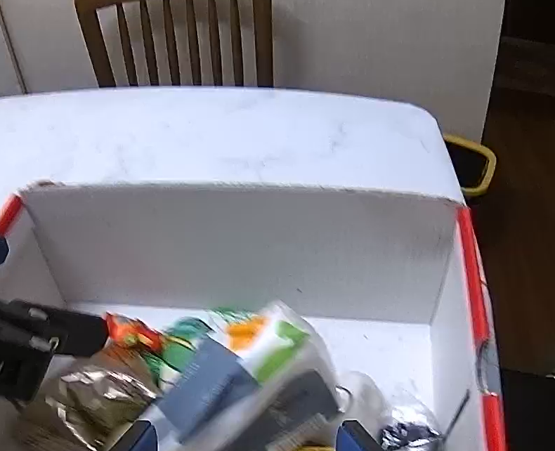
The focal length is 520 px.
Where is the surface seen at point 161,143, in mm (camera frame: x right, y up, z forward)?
(-120, 88, 544)

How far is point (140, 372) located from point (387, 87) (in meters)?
1.184

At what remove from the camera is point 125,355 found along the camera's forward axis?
1.003 ft

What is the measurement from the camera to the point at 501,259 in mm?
1448

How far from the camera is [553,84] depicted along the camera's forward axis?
2.285 meters

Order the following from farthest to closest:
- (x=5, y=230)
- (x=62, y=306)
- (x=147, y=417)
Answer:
(x=62, y=306), (x=5, y=230), (x=147, y=417)

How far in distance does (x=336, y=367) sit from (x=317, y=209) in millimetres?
105

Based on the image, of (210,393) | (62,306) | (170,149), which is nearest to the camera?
(210,393)

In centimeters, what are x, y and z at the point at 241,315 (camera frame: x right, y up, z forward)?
(-2.5, -6.2, 36.4)

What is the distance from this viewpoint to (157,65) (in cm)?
124.8

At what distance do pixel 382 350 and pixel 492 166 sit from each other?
3.623 ft

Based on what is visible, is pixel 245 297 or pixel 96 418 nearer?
pixel 96 418

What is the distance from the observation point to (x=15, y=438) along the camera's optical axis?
0.288m

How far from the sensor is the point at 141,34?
1.191 metres

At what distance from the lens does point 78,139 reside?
56.5cm

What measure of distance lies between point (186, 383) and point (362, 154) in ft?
1.083

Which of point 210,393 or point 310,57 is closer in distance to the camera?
point 210,393

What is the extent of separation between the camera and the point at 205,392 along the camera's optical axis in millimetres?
225

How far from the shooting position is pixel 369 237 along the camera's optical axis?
31.0 cm

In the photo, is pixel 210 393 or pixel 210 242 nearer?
pixel 210 393

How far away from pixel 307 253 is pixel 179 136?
28.0 cm

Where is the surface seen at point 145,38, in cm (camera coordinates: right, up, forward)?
(-30.5, 45.4, 117.8)

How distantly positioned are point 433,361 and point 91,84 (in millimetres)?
1312
